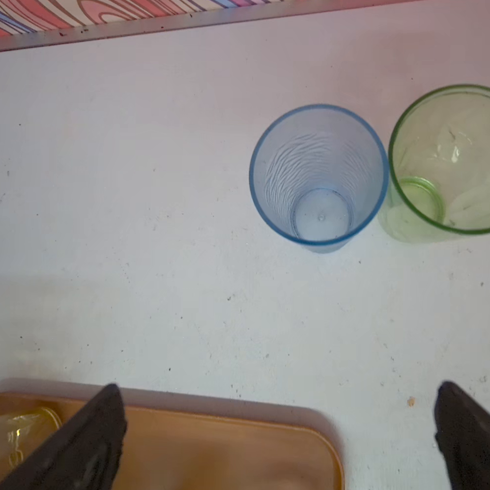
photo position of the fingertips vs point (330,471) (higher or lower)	higher
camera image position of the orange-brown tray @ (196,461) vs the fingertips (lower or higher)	lower
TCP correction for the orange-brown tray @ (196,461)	left: 69 mm / down: 241 mm
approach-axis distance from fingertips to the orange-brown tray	115 mm
